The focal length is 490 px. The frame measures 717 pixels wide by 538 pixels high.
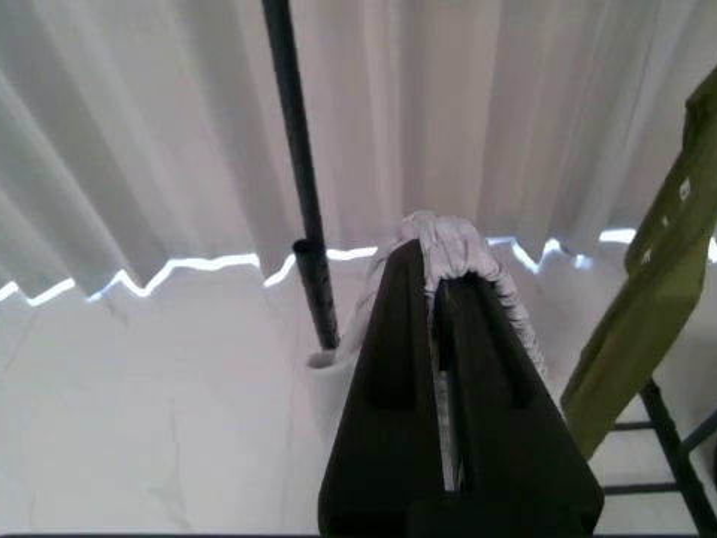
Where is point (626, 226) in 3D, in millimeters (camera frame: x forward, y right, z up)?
(1482, 850, 135)

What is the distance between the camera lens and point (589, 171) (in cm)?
126.5

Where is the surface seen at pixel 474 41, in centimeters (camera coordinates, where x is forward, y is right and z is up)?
(106.1, 25.9, 50.7)

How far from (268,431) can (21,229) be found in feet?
2.926

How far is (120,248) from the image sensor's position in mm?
1415

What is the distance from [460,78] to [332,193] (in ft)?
1.532

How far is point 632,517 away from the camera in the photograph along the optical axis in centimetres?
100.2

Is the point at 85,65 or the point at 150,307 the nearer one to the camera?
the point at 85,65

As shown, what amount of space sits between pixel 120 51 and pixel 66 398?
0.889 metres

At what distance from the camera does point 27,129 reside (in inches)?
45.06

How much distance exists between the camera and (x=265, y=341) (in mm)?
1384

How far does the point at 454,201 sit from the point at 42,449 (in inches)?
49.40

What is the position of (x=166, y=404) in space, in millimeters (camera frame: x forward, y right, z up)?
(1281, -494, -351)

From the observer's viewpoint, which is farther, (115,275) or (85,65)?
(115,275)

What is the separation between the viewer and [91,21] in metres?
1.031

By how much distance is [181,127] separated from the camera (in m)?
1.219

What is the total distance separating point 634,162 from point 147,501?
59.05 inches

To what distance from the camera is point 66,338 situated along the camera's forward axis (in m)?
1.449

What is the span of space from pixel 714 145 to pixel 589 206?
3.094 feet

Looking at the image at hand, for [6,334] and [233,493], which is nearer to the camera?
[233,493]

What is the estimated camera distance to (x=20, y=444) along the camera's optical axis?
1.244 metres
